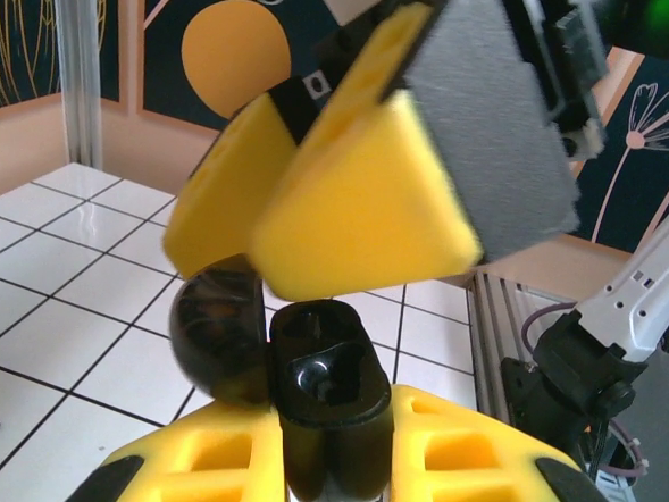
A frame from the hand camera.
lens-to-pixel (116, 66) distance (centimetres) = 72.0
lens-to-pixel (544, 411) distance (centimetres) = 47.2
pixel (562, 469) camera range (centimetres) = 6.3
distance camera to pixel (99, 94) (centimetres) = 74.4
